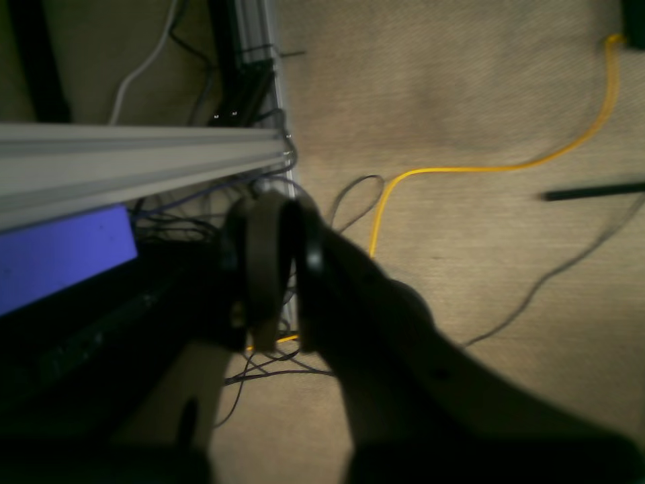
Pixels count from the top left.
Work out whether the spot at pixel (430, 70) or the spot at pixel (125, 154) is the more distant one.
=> spot at pixel (430, 70)
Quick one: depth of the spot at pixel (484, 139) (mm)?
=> 624
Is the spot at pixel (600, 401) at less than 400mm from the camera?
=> No
